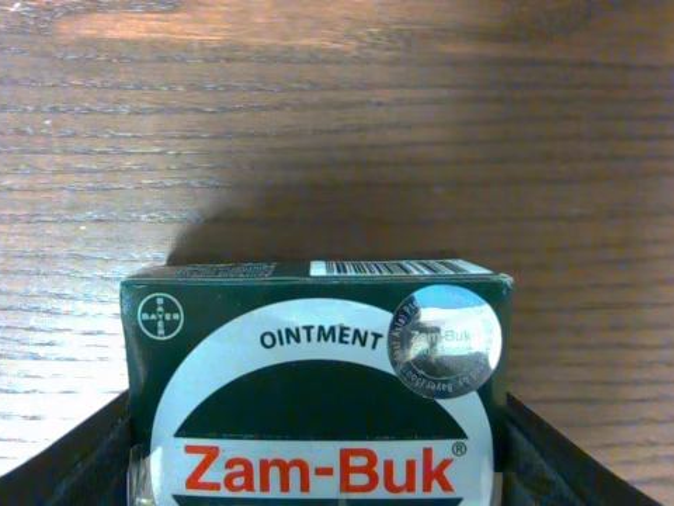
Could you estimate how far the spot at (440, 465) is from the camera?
73 mm

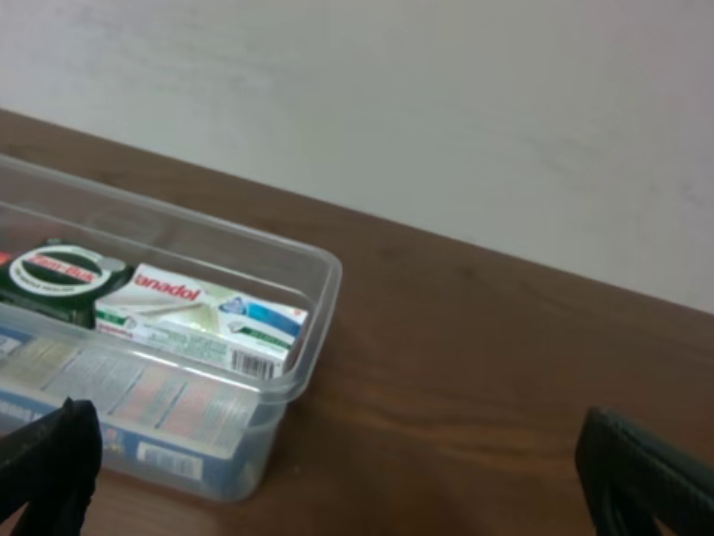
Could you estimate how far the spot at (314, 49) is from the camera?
543 mm

